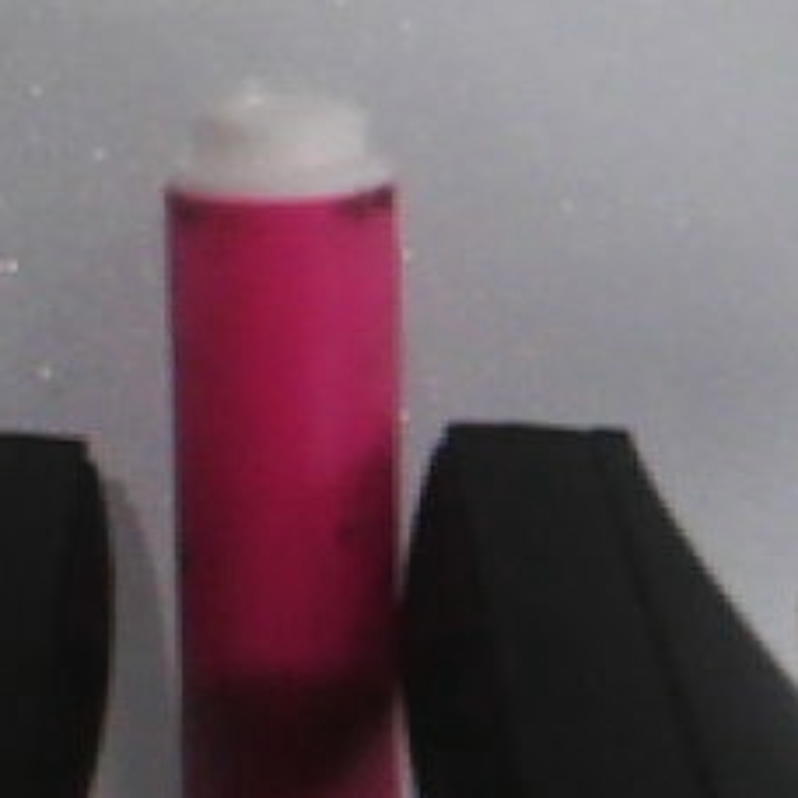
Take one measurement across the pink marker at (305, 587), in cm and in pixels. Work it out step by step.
Physical span ≈ 1.5 cm
Edges: (181, 588), (395, 587)
Span in pixels = √((395 - 181)² + (588 - 587)²) = 214 px
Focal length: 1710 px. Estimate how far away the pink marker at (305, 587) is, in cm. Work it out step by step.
Depth = focal length · physical span / span in pixels = 1710 · 1.5 / 214 = 12.0 cm
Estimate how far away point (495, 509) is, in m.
0.10
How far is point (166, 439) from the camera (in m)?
0.13
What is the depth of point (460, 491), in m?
0.10
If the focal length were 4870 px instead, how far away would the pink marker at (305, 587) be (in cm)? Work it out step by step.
Depth = focal length · physical span / span in pixels = 4870 · 1.5 / 214 = 34.1 cm
